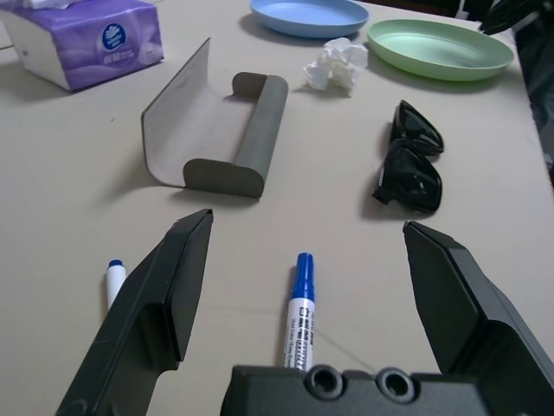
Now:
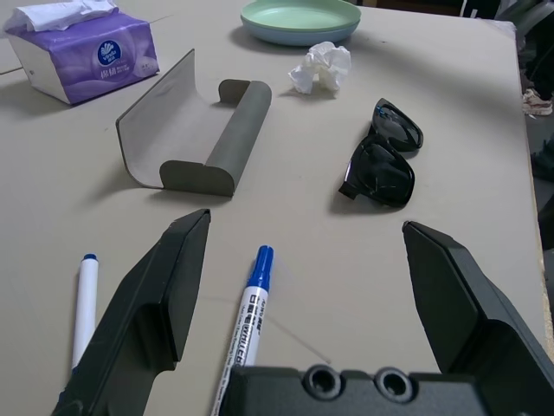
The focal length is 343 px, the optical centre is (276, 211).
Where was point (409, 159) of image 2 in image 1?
[434, 164]
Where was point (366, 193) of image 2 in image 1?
[398, 198]
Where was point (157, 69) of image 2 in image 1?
[161, 57]
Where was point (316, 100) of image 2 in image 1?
[331, 98]
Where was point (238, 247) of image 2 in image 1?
[273, 253]
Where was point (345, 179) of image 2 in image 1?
[380, 184]
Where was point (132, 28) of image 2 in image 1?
[139, 11]
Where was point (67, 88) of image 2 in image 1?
[68, 73]
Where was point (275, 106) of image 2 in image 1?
[291, 102]
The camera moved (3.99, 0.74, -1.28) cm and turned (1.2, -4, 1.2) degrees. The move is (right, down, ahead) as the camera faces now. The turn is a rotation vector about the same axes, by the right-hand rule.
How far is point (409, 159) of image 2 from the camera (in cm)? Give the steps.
In image 1: (434, 164)
Lens distortion: small
Without the rotation = (434, 164) rotated by (-1.2, 4, -1.2) degrees = (463, 166)
Disparity in x = 463 - 409 = 54 px
Pixels from centre = 463 - 276 = 187 px
Depth = (focal length · move right - pixels from centre · move ahead) / disparity = (343 · 3.99 - 187 · (-1.28)) / 54 = (1368.57 - (-239.36)) / 54 = 1607.93 / 54 = 29.8 cm
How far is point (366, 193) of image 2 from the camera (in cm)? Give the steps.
In image 1: (398, 198)
Lens distortion: small
Without the rotation = (398, 198) rotated by (-1.2, 4, -1.2) degrees = (425, 202)
Disparity in x = 425 - 366 = 59 px
Pixels from centre = 425 - 276 = 149 px
Depth = (focal length · move right - pixels from centre · move ahead) / disparity = (343 · 3.99 - 149 · (-1.28)) / 59 = (1368.57 - (-190.72)) / 59 = 1559.29 / 59 = 26.4 cm
